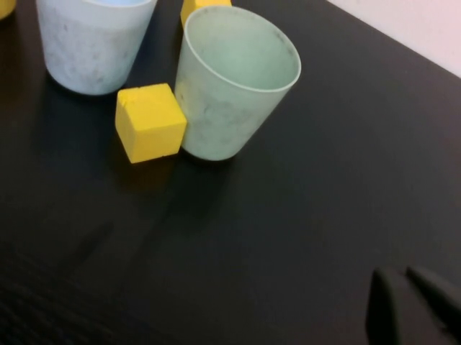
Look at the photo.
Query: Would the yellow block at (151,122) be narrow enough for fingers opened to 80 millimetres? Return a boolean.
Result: true
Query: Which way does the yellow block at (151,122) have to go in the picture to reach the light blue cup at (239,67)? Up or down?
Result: up
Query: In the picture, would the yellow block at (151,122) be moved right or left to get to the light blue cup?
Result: right
